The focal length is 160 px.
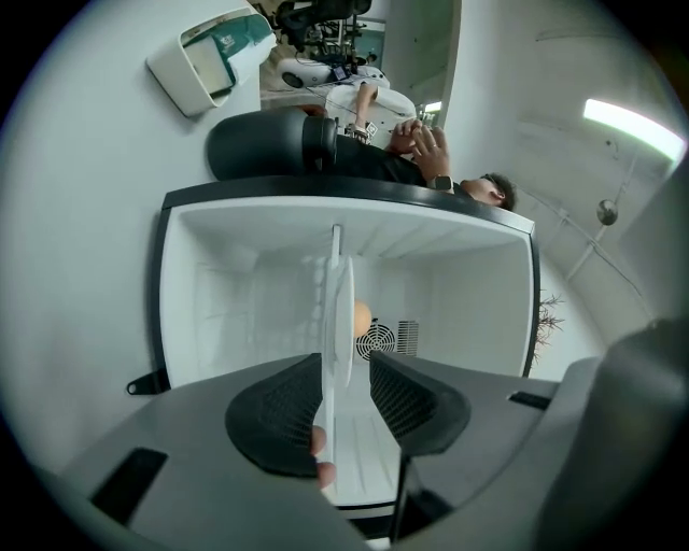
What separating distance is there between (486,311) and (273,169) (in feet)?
1.296

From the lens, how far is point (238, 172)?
217 mm

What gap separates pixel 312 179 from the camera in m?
0.124

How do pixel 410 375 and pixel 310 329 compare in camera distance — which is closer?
pixel 410 375

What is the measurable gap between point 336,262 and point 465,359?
0.270 metres

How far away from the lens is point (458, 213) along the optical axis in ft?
0.432

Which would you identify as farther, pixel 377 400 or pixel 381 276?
pixel 381 276

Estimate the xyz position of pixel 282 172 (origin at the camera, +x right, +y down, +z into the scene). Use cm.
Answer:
(-10.5, -16.6, 23.0)

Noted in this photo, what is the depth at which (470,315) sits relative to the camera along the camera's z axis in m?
0.225

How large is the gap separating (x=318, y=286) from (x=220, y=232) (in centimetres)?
20.1

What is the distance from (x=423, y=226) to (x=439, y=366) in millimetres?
129

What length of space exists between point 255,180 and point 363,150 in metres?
0.465

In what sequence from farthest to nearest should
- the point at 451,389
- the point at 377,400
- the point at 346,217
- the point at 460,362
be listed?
the point at 460,362 > the point at 346,217 > the point at 377,400 > the point at 451,389

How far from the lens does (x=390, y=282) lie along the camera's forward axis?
1.082 feet

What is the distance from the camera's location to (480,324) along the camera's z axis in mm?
204

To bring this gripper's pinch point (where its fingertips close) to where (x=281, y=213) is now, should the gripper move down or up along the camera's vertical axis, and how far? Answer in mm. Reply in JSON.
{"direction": "up", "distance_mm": 108}

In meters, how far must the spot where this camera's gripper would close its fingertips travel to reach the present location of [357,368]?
0.256

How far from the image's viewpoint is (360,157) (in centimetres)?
43.1

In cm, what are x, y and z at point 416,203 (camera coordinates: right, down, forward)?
(6.0, -6.1, 12.8)

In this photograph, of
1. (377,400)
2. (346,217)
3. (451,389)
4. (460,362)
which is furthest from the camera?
(460,362)

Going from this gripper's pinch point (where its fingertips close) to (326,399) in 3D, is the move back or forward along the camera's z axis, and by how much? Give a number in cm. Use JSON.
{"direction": "forward", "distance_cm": 4.0}

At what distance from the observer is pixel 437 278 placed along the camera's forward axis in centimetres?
31.8

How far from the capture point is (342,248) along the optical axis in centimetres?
25.3

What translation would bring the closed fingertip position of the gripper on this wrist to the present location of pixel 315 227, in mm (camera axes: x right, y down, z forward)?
(-41, -103, 58)

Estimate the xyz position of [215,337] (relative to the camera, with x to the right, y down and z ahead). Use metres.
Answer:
(-0.183, 0.089, 0.183)

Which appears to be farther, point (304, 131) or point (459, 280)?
point (459, 280)

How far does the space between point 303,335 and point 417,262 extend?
0.283 m
